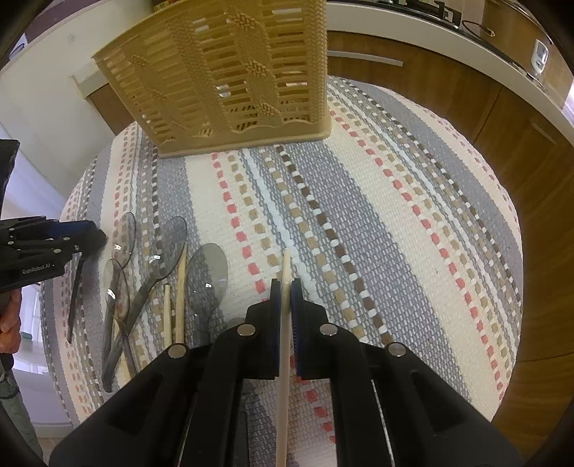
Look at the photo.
Is it the point at (324, 163) or the point at (401, 321) that's closer to the camera? the point at (401, 321)
For this image, is the point at (291, 198) less than 11 cm away from the camera? (Y/N) N
How far away does the point at (427, 255) sit from the point where this was shot? (Unit: cm) approximately 13.1 cm
Find the real distance, not the image one, between the point at (427, 255) and the point at (244, 396). (Unit: cm) approximately 15.2 cm
What depth does the camera see the point at (250, 289) at? (Unit: cm) approximately 13.7 cm
Where along the depth axis is the point at (244, 396), counting from the camera? (Unit: cm) approximately 10.9 cm
distance from the point at (250, 289) to the point at (401, 298)? (Unit: cm) approximately 9.7 cm
